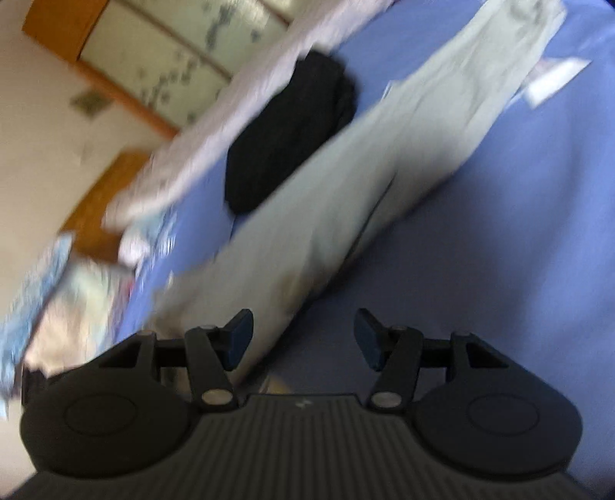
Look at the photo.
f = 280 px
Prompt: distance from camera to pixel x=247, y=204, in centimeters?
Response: 49 centimeters from the camera.

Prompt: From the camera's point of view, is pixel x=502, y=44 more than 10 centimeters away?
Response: yep

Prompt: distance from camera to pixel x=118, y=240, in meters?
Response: I'd estimate 1.29 meters.

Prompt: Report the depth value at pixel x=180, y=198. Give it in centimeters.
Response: The camera is 111 centimeters from pixel x=180, y=198.

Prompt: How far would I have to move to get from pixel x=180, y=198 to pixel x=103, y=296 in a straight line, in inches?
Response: Best guess: 20 inches.

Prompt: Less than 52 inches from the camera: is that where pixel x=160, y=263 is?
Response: yep

